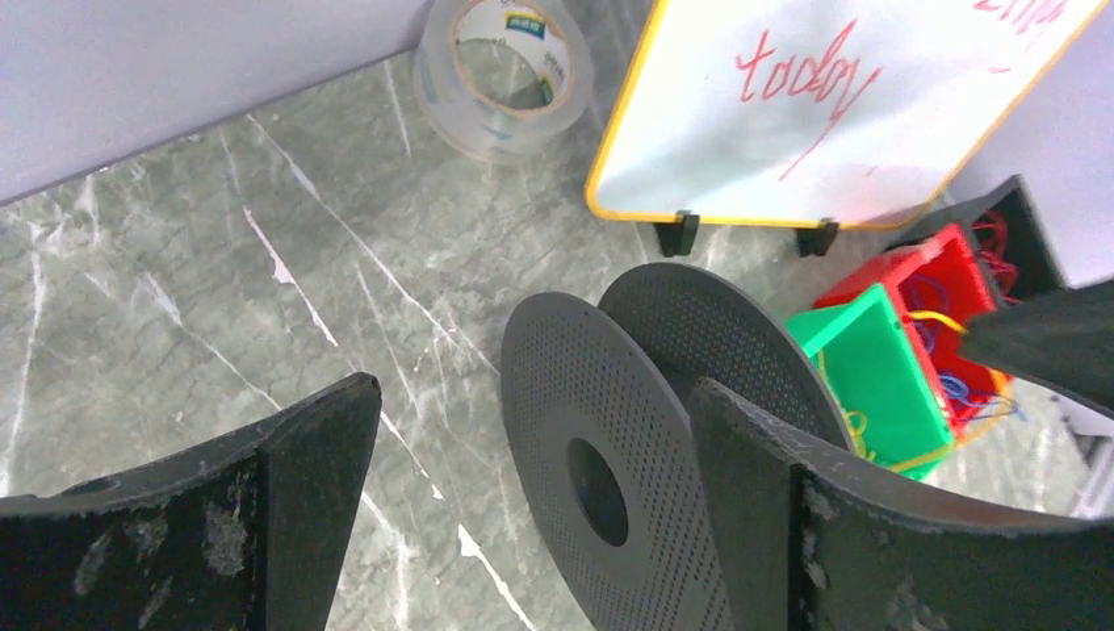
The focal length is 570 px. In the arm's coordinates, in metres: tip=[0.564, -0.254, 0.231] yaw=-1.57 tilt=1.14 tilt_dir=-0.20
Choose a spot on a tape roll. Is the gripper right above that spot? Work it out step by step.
Tape roll: at (506, 66)
Where the gripper would land: (403, 415)
Gap right in the picture ≈ 0.054 m
Gap up in the picture ≈ 0.246 m
Picture right, in the arm's axes = (cos(yaw), sin(yaw)) = (cos(-1.57), sin(-1.57)) = (0.001, -1.000)
Picture up, in the arm's axes = (-sin(yaw), cos(yaw)) = (1.000, 0.001)
Move = gap right × picture right + gap up × picture up = 0.054 × (0.001, -1.000) + 0.246 × (1.000, 0.001) = (0.246, -0.054) m
Target = tip + move = (0.564, -0.254) + (0.246, -0.054) = (0.810, -0.308) m
Length of the move = √(0.246² + (-0.054)²) = 0.252 m
Lined up (within 0.02 m)? 0.252 ≥ 0.02, so no
